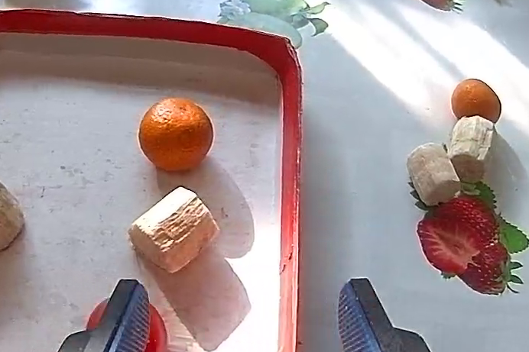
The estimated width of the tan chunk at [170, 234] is 3.4 cm.
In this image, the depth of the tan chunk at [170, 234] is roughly 19.0 cm.
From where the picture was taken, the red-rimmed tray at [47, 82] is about 26.6 cm away.
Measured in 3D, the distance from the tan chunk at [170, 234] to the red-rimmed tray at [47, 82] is 14.1 cm.
